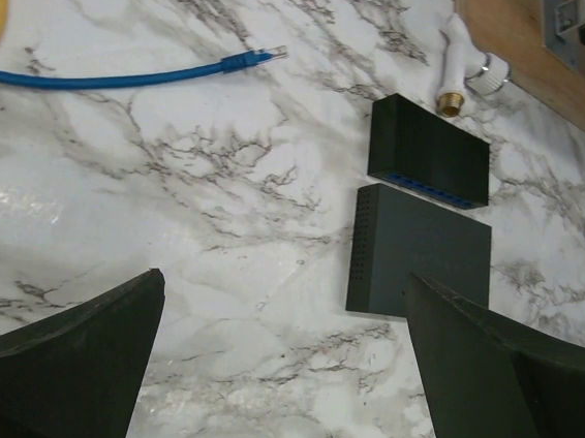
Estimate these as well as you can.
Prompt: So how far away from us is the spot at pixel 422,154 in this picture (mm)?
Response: roughly 341 millimeters

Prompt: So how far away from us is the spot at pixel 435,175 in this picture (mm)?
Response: roughly 348 millimeters

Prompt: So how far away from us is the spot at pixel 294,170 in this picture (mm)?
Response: roughly 297 millimeters

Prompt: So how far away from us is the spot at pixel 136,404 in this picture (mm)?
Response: roughly 220 millimeters

